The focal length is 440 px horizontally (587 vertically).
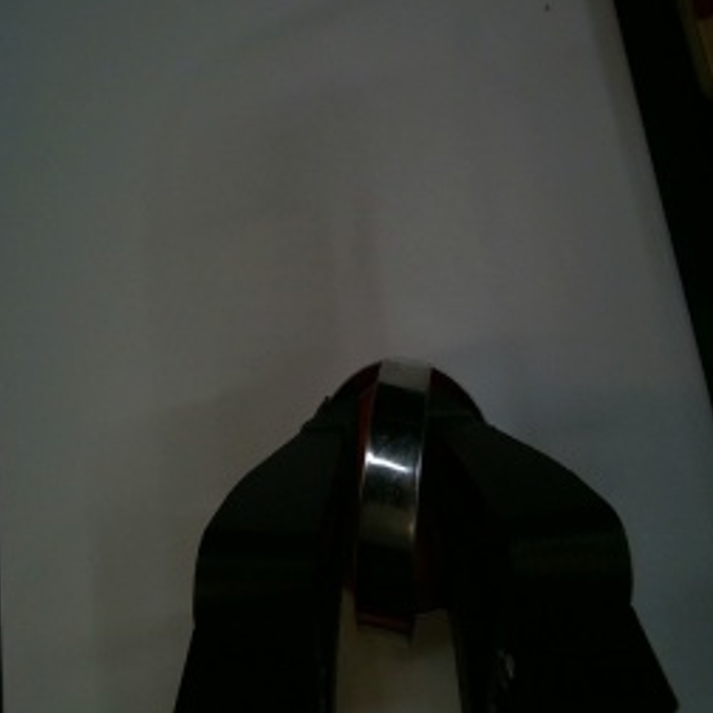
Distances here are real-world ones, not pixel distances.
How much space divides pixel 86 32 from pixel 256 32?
80 millimetres

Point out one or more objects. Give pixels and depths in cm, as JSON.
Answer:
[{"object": "white cutting board", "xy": [278, 190], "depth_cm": 17.0}]

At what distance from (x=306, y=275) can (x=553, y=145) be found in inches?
3.73

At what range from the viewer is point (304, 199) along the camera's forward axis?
168 millimetres

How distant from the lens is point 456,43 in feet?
0.545

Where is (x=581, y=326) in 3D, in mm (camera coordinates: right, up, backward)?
(75, 7, -148)

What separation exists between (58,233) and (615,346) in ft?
0.713

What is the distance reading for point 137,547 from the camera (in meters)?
0.162

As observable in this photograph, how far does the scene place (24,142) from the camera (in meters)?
0.192

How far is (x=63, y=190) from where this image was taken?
18.6 centimetres

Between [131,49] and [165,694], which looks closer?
[165,694]

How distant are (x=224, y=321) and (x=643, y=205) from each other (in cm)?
15.1

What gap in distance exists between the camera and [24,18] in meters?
0.200

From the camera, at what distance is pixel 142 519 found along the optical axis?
6.42 inches

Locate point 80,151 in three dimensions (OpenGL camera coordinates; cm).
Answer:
(-11.8, 6.6, -18.7)

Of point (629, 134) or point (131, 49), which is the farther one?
point (131, 49)

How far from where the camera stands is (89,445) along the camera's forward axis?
170 mm
